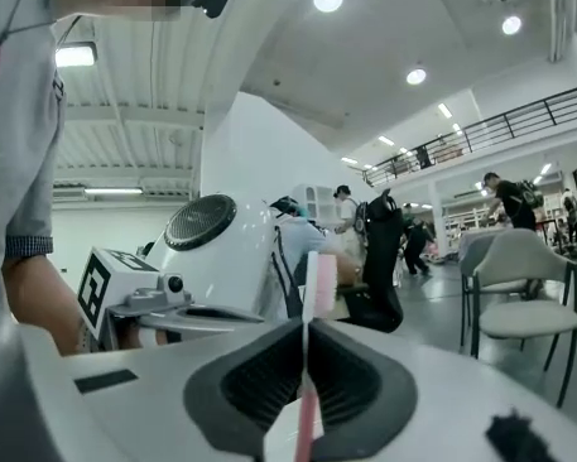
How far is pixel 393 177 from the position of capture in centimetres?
604.4

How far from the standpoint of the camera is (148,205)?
382.2cm

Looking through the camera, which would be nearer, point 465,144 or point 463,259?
point 463,259

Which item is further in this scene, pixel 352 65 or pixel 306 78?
pixel 306 78

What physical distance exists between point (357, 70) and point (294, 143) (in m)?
3.69

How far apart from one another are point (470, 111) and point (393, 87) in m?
2.89

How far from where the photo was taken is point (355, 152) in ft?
26.55

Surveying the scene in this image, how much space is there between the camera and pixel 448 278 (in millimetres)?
2631

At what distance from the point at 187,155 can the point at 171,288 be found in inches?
135.77

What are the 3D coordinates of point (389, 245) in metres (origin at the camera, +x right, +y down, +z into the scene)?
(0.531, 0.080, 0.919)

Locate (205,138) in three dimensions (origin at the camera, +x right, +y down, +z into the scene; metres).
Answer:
(-0.830, -0.895, 1.698)

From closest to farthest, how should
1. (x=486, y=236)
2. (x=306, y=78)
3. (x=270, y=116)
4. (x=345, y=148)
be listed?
(x=486, y=236), (x=270, y=116), (x=306, y=78), (x=345, y=148)

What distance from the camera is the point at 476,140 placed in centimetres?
353.9

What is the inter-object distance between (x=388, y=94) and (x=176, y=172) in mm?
6642

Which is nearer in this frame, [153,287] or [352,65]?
[153,287]

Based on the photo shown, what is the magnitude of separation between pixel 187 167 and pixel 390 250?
12.073 feet

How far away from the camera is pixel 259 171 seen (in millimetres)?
2792

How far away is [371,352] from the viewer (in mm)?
74

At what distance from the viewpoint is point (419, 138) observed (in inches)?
261.94

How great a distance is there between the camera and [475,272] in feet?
2.16

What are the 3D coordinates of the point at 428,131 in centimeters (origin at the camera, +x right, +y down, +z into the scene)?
(580.3, -419.6, 615.0)

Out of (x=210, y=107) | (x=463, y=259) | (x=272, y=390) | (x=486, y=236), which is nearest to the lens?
(x=272, y=390)

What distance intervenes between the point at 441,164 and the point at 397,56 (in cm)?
333.2
